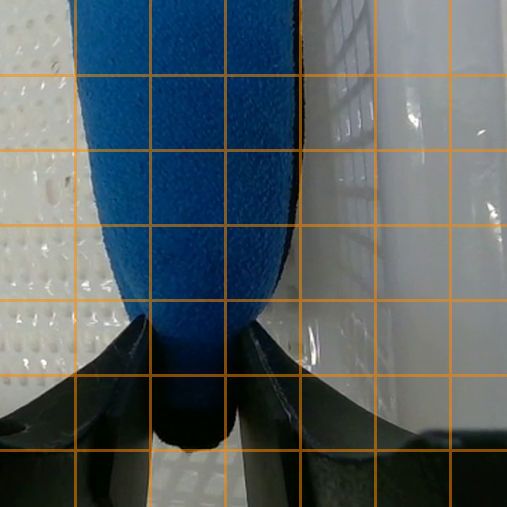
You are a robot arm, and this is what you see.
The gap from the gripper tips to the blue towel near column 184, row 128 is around 5.4 centimetres.
